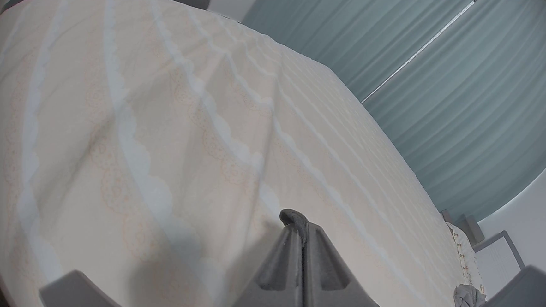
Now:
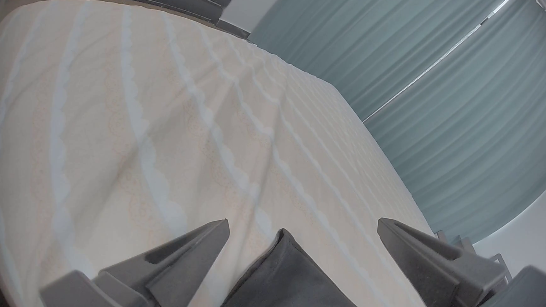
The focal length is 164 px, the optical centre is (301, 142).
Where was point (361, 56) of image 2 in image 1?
[355, 37]
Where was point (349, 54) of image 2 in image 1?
[342, 35]
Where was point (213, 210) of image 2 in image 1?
[206, 186]
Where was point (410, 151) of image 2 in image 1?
[410, 130]
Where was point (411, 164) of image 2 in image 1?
[412, 144]
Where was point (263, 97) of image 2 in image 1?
[258, 70]
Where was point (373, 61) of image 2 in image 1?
[368, 42]
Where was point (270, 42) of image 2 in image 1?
[260, 30]
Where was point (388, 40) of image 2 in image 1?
[382, 19]
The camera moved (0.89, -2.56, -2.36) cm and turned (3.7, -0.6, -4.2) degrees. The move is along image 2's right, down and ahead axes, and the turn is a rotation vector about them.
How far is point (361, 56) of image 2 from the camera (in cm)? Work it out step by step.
In image 1: (355, 37)
Lens distortion: too large to triangulate
Estimated depth ≈ 121.7 cm
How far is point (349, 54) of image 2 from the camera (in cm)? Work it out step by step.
In image 1: (342, 35)
Lens distortion: too large to triangulate
Estimated depth ≈ 126.2 cm
